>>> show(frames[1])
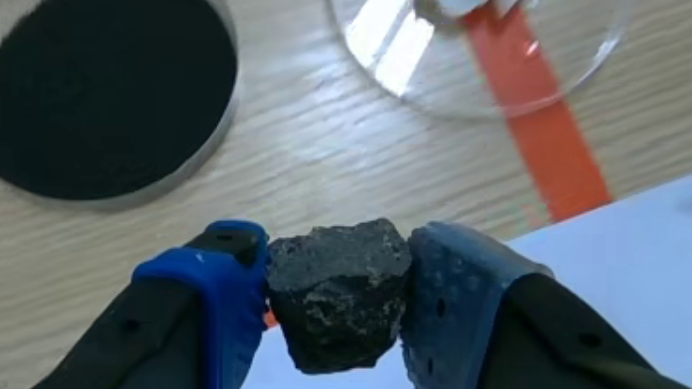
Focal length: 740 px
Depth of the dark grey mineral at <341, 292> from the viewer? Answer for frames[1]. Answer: Estimated at 0.127 m.
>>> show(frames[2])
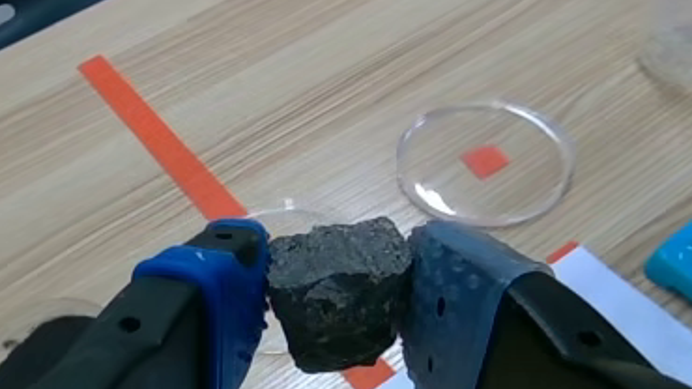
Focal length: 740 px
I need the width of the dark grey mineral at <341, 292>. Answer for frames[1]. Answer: My estimate is 0.024 m.
